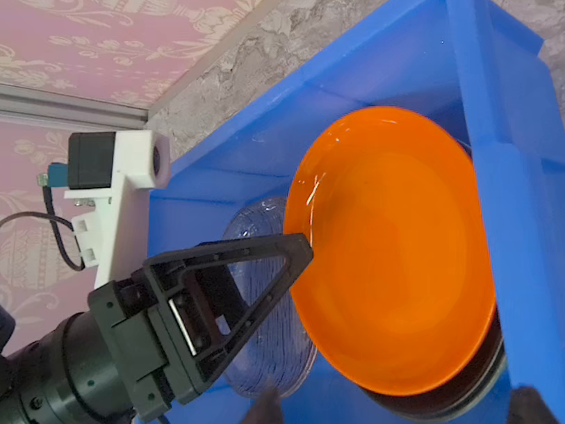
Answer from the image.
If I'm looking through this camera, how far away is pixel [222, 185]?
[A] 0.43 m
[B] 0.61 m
A
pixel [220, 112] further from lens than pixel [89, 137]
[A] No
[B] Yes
B
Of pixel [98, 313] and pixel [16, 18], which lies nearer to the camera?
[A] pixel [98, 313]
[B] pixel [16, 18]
A
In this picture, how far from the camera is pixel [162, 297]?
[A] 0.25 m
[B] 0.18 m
A
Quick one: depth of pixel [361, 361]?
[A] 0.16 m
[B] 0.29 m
B
